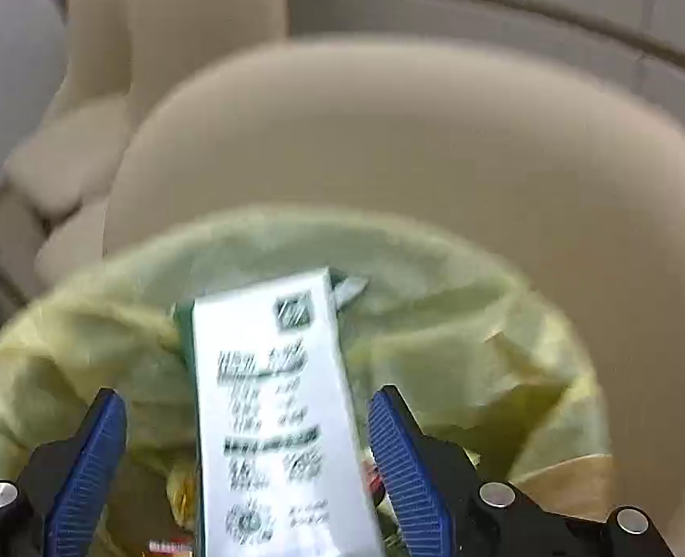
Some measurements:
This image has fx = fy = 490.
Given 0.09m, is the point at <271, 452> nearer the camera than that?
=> no
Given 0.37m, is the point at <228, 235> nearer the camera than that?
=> yes
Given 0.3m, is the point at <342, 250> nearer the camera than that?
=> yes
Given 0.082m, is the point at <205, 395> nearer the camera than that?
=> no
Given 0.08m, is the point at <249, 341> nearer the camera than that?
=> no
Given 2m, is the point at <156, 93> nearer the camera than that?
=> yes
